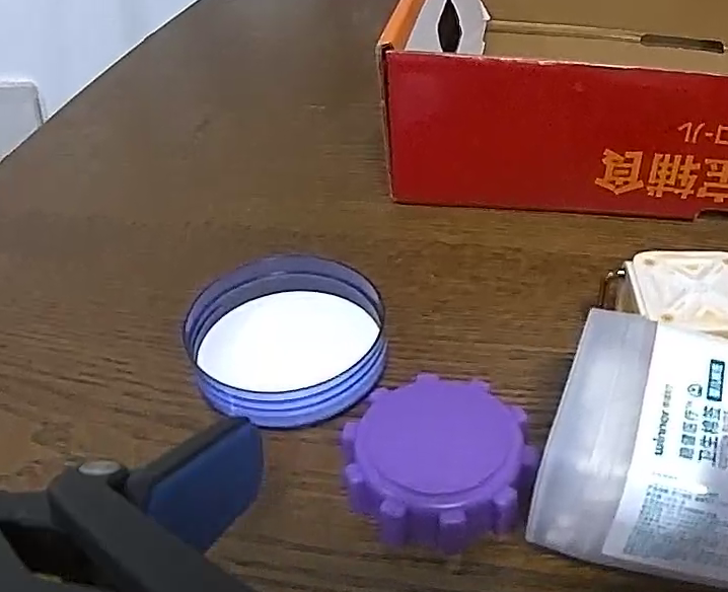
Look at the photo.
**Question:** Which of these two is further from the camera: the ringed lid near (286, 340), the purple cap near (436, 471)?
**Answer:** the ringed lid

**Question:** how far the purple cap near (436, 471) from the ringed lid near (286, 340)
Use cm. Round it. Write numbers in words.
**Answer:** eight centimetres

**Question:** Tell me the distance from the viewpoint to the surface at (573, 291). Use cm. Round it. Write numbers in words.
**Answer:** twenty-seven centimetres

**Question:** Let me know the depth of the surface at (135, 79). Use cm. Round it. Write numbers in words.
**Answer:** forty-six centimetres

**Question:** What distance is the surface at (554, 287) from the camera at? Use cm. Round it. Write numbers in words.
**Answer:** twenty-seven centimetres

